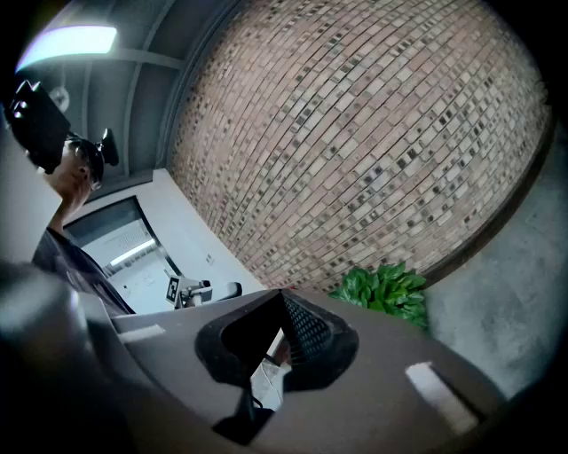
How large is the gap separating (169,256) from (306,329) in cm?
163.3

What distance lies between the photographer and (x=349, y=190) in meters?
0.699

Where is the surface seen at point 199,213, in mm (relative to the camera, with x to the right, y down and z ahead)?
(-986, -128, 1435)

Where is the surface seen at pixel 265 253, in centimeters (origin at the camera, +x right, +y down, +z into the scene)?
(-15.3, 25.9, 117.6)

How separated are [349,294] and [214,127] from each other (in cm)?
153.9

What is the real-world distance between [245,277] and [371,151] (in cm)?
151.2

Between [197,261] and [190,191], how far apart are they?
806mm

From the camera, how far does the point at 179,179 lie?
55.02 inches

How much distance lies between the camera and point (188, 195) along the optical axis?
4.653ft

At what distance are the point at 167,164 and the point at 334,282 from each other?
2445 mm

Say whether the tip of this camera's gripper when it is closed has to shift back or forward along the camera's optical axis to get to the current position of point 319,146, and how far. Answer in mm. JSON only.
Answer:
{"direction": "forward", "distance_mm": 570}

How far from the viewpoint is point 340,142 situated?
24.51 inches

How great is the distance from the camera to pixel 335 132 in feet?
2.009

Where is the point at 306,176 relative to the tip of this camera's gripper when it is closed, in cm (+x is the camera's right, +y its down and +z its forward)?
(14.9, -34.3, 66.8)

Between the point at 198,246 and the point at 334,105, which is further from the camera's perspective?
the point at 198,246

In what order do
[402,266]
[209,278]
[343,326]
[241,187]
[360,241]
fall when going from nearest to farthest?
[343,326] → [402,266] → [360,241] → [241,187] → [209,278]

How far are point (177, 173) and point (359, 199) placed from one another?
6.462ft

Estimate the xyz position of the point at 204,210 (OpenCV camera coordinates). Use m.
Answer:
(-0.868, -0.150, 1.364)

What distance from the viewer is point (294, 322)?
8.1 centimetres

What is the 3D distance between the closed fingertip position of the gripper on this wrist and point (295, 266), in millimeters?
1028

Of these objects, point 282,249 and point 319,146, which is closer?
point 319,146

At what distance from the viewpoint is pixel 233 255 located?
1425mm

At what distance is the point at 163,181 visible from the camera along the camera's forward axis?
4.657ft

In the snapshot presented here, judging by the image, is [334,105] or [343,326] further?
[334,105]

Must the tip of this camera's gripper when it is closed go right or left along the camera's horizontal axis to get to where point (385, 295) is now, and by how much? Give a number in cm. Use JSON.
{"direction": "right", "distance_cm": 44.4}

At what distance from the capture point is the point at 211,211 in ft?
4.284

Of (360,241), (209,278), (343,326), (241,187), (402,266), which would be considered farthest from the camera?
(209,278)
